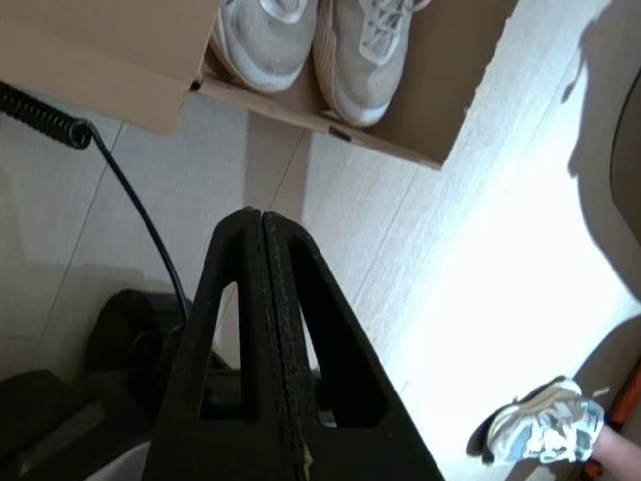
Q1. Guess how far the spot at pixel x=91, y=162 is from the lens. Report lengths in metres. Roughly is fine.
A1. 0.57 metres

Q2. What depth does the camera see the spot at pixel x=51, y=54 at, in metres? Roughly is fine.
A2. 0.43 metres

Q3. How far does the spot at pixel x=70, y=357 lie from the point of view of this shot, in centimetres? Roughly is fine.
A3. 63 centimetres

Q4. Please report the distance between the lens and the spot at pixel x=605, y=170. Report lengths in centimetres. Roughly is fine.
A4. 117 centimetres

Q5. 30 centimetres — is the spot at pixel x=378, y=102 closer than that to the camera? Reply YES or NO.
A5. NO

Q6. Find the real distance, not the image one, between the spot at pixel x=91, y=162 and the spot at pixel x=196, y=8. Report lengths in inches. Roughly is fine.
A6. 8 inches

